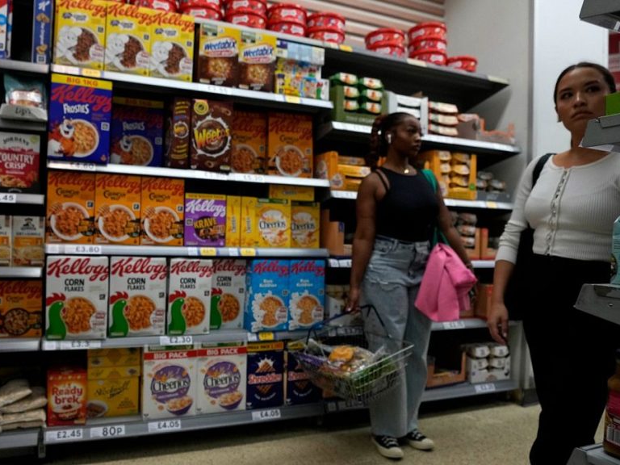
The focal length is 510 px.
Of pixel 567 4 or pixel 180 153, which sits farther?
pixel 567 4

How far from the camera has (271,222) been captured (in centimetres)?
316

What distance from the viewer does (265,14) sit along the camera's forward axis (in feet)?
10.8

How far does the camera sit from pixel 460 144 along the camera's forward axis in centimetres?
365

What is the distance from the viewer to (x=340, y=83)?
332 centimetres

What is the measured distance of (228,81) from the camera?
301 centimetres

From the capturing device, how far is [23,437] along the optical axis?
2505 millimetres

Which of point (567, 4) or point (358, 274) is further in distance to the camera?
point (567, 4)

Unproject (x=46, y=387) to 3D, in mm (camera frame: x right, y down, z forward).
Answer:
(-1436, 846, 2730)

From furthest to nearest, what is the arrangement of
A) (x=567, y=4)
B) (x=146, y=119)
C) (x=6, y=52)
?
(x=567, y=4), (x=146, y=119), (x=6, y=52)

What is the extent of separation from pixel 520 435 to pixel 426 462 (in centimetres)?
80

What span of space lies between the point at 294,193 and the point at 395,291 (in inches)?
36.1

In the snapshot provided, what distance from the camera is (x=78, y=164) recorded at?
2.67m

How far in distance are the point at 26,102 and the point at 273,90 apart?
4.49 feet

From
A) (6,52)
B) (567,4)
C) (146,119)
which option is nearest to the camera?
(6,52)

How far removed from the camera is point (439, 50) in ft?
12.2

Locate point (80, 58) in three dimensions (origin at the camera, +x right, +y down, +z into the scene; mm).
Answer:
(-1240, -938, 2709)

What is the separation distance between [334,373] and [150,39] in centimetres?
207

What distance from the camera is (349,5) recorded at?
4.26m

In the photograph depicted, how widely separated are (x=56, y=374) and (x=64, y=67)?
1.62m

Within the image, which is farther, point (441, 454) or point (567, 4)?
point (567, 4)

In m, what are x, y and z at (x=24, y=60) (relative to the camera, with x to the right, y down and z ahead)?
(-1.76, -1.06, 3.09)

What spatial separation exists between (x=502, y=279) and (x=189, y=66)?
81.4 inches
